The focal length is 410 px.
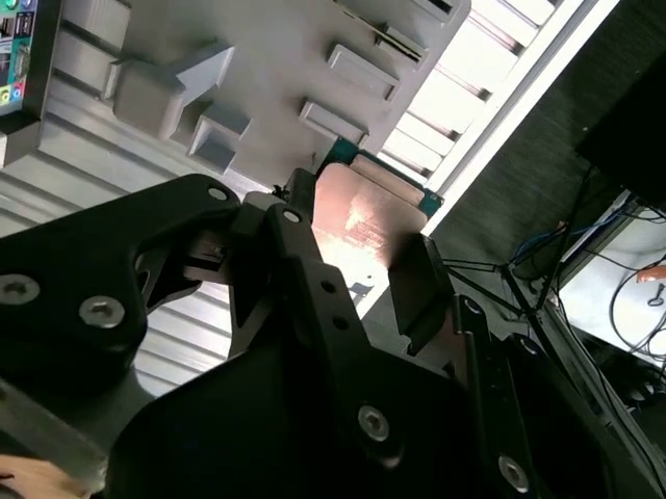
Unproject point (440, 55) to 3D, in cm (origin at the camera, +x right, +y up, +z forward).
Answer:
(8.4, 14.7, 31.5)

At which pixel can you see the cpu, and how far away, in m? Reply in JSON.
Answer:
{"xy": [365, 213], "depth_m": 0.146}

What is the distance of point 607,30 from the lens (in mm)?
1039

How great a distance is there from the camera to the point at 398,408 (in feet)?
0.22

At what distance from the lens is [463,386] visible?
85 millimetres

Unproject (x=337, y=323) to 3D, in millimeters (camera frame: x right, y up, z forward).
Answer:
(1, -15, 81)

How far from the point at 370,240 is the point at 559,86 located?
1.22m

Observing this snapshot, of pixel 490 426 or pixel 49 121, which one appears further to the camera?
pixel 49 121

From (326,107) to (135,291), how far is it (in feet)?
0.96

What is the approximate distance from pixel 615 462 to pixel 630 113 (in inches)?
51.64

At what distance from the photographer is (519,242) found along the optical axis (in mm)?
1391

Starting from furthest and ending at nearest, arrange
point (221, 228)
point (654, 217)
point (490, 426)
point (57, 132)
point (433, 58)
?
point (654, 217) → point (57, 132) → point (433, 58) → point (221, 228) → point (490, 426)

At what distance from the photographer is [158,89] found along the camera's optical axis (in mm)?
198

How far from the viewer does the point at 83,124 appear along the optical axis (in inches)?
13.94

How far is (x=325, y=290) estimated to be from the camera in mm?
88

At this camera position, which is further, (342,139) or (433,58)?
(433,58)

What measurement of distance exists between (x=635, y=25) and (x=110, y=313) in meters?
1.38

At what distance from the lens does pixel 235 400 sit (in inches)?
2.50
